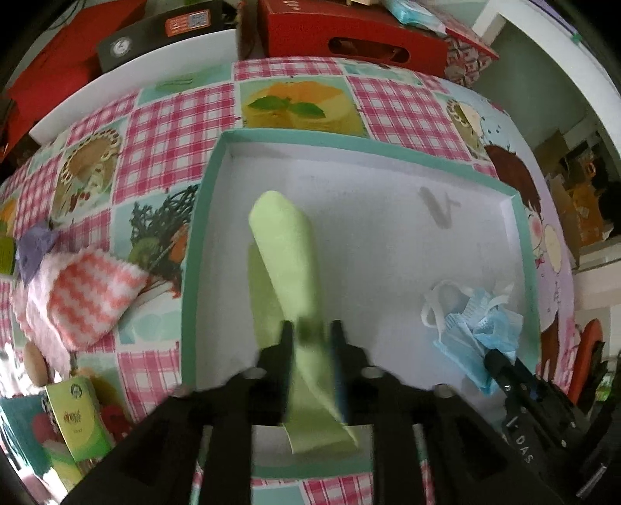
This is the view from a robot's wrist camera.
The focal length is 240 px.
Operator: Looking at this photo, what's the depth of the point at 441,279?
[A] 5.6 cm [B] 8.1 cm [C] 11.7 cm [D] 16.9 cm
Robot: D
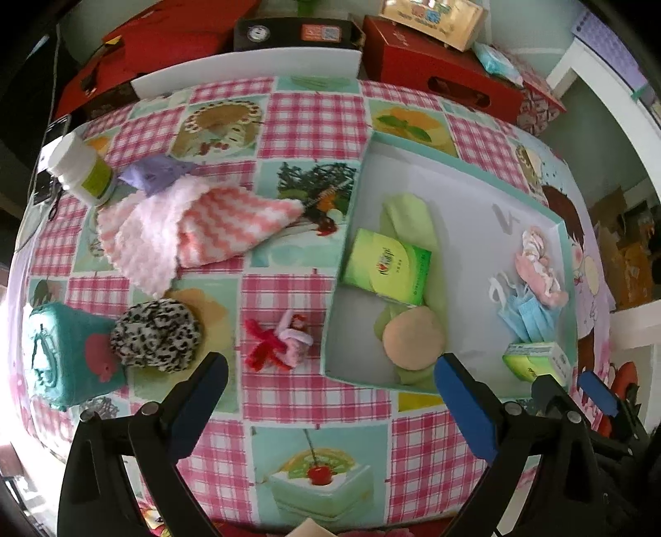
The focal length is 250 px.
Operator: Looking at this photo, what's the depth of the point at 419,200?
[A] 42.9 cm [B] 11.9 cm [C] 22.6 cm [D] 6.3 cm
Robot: C
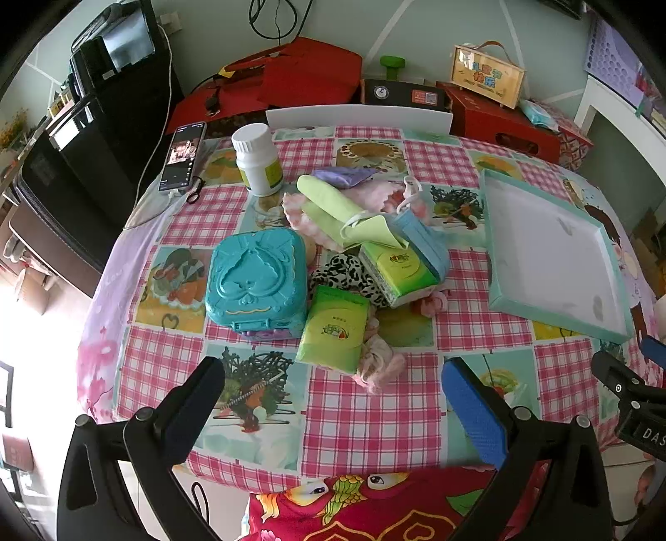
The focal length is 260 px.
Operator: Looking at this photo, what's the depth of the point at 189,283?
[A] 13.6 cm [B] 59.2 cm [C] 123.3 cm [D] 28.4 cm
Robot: D
